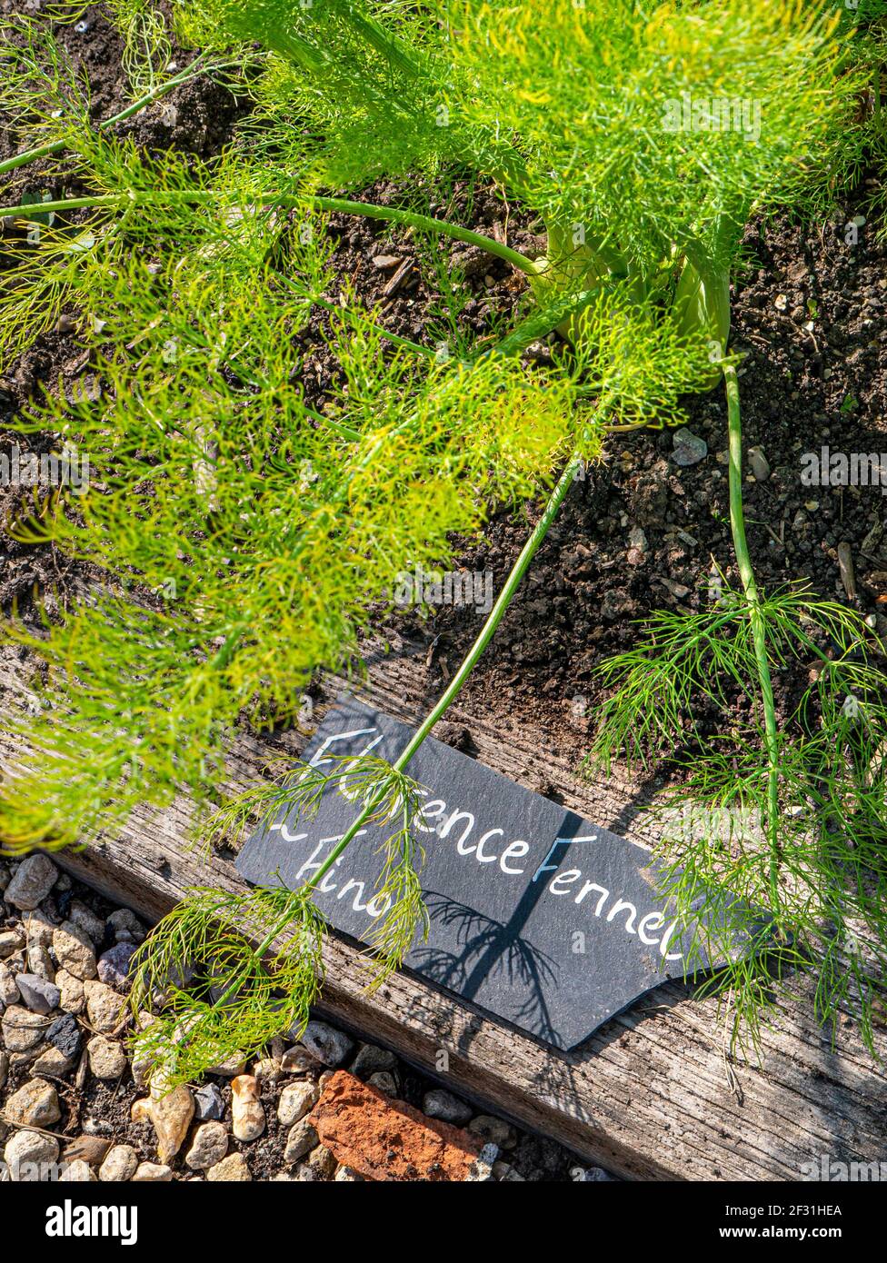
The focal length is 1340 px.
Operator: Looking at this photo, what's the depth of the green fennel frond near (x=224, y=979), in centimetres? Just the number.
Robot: 59.7
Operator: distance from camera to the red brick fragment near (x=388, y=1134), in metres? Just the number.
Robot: 0.655
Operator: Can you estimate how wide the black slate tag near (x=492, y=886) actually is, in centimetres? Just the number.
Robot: 9.9
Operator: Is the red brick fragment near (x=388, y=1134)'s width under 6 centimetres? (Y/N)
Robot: Y
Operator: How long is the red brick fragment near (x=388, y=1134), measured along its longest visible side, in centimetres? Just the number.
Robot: 8.1
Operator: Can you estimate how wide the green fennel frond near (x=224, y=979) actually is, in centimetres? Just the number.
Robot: 8.0
